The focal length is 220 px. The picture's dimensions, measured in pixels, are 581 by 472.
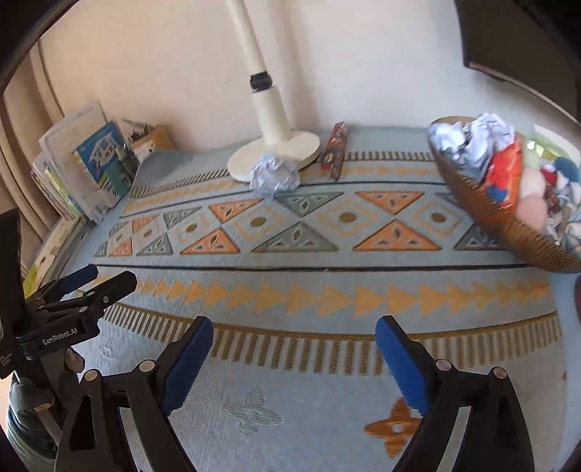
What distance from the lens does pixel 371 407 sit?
0.370 ft

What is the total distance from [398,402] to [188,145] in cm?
59.2

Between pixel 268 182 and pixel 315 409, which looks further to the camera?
pixel 268 182

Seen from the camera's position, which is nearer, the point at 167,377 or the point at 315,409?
the point at 167,377

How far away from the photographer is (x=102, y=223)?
41.2 cm

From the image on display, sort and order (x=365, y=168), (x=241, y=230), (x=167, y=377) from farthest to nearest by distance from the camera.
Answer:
(x=365, y=168), (x=241, y=230), (x=167, y=377)

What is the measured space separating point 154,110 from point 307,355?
1.917 feet

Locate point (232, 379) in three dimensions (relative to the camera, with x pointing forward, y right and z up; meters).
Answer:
(0.145, -0.045, -0.090)

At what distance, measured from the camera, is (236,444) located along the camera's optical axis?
111 mm

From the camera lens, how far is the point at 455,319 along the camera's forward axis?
0.132 metres

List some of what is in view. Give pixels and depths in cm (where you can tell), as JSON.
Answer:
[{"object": "basket", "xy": [508, 232]}, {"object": "snack stick", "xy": [335, 151], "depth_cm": 29.4}]

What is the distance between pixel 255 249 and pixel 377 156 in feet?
0.735

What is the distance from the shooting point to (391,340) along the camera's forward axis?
3.38 inches

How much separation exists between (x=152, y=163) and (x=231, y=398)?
1.596ft

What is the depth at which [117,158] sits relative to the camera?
1.403ft

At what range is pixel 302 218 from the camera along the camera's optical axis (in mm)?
235

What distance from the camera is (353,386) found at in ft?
0.411

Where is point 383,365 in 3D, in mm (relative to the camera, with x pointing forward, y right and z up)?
(128, 60, -72)
